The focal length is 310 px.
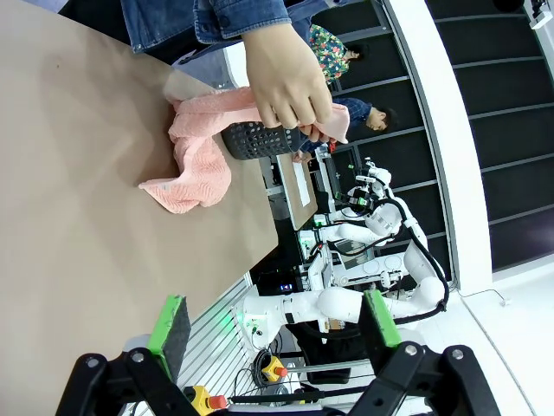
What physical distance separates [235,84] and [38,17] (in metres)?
0.96

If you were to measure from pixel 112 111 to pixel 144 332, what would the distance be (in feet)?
1.27

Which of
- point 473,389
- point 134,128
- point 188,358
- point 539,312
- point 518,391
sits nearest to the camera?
point 473,389

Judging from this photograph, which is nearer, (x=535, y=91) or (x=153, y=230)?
(x=153, y=230)

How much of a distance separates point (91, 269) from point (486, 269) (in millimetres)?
5191

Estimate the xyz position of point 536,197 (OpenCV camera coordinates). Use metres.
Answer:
(4.068, -0.247, 3.696)

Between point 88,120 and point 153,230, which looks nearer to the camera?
point 88,120

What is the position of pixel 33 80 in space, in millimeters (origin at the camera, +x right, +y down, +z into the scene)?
(-342, -187, 319)

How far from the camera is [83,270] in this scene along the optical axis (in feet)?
1.23

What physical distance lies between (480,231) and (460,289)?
96.5 cm

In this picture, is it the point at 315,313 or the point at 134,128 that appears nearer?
the point at 134,128

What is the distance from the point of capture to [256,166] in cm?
122.8

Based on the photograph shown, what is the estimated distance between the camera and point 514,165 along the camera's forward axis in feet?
12.35

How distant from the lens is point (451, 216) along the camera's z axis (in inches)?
167.93

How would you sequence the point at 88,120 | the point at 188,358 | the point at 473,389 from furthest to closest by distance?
the point at 188,358
the point at 88,120
the point at 473,389

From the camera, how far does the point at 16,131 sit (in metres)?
0.29

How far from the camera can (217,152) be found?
2.387ft

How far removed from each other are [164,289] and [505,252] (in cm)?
513.8

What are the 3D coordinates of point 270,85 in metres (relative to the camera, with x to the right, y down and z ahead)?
(-0.007, -0.168, 0.392)

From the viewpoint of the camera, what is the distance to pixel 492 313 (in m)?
3.42

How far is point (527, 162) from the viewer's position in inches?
144.94

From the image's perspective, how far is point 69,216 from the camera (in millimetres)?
371

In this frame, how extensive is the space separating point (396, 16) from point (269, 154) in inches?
181.99
